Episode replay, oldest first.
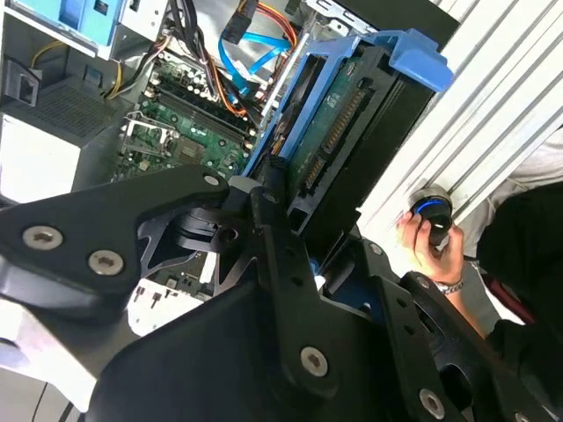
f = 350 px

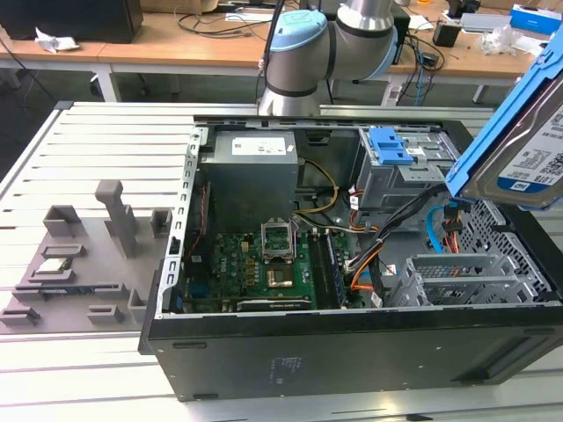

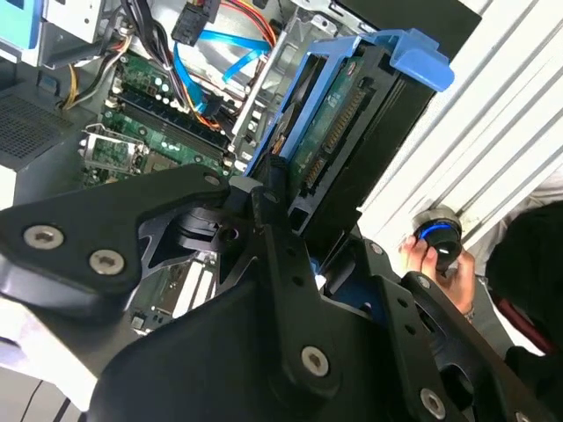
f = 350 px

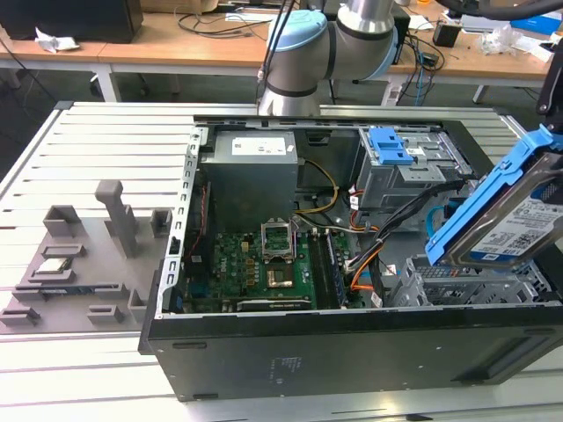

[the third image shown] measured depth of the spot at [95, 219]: 7.5 cm
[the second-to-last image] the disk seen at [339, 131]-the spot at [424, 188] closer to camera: the disk seen at [339, 131]
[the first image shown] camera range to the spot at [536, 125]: 49.2 cm
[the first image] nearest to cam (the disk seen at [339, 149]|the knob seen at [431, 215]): the disk
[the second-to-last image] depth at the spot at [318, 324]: 7.2 cm
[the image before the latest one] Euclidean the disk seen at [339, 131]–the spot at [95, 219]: 7.9 cm
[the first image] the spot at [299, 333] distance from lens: 6.8 cm
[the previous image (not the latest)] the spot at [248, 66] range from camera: 34.2 cm
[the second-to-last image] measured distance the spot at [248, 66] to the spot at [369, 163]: 26.6 cm
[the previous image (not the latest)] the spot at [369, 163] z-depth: 11.6 cm
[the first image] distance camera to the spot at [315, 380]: 6.0 cm
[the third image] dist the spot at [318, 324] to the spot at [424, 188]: 44.5 cm
